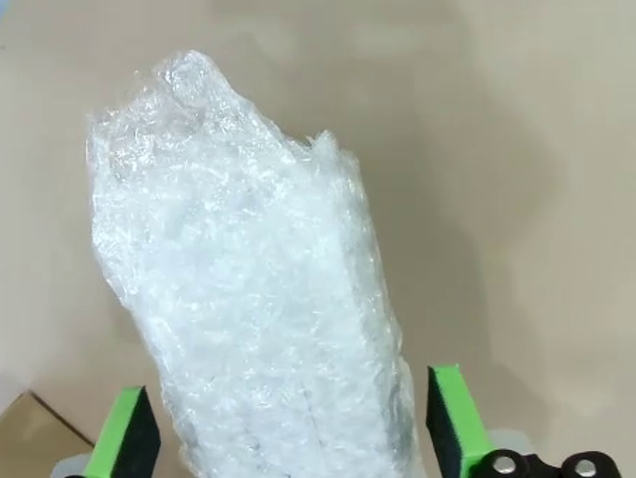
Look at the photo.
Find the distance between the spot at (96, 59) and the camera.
about 16.6cm
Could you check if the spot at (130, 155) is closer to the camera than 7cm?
no
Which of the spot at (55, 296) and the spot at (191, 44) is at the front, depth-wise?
the spot at (191, 44)
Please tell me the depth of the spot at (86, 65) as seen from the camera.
about 16.7cm
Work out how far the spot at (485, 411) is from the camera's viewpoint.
about 19.4cm
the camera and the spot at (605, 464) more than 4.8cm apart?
yes
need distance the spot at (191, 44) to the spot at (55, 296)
about 12.0cm
